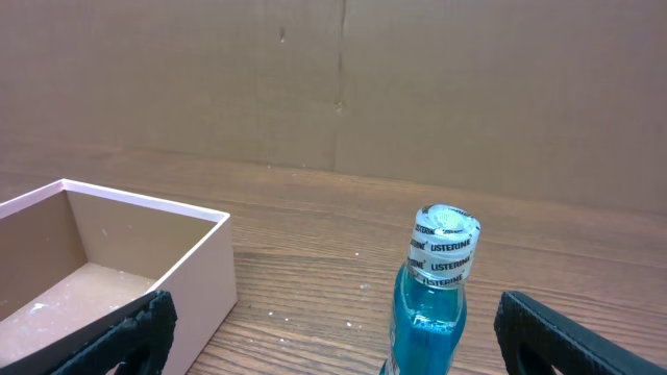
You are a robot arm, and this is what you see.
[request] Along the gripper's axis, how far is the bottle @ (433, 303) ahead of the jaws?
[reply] The approach depth from the fingertips to the bottle @ (433, 303) is about 2.1 in.
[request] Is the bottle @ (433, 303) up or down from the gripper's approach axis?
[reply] For pointing at the bottle @ (433, 303), the required vertical shift in the end effector's frame is down.
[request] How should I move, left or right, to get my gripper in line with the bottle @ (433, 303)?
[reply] From the hand's current position, the bottle @ (433, 303) is to the right.
